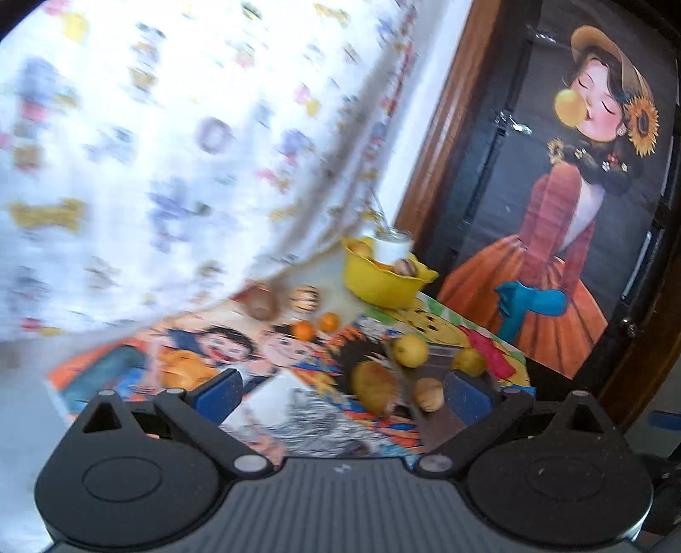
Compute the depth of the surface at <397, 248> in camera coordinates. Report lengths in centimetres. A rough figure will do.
61
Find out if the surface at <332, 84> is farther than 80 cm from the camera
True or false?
False
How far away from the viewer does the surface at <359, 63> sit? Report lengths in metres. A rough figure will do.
0.36
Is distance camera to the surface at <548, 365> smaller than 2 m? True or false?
True
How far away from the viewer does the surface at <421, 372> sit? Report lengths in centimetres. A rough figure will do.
49
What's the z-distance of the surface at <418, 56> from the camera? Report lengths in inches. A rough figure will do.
23
